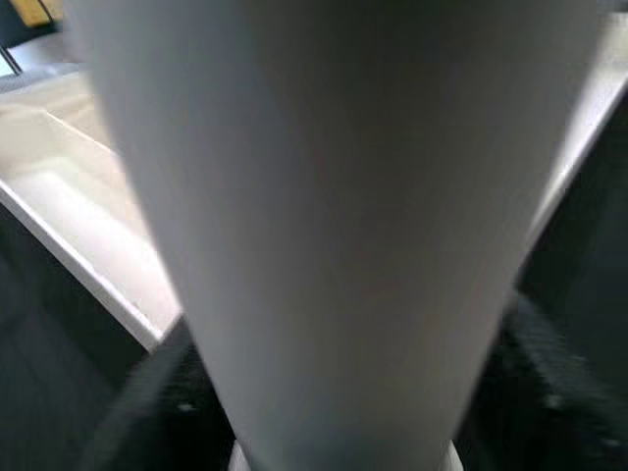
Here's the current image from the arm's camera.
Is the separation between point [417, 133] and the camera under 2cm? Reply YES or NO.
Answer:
NO
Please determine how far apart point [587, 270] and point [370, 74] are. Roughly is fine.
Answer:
My estimate is 22cm.
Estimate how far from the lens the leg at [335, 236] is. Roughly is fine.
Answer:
Somewhere near 4cm.
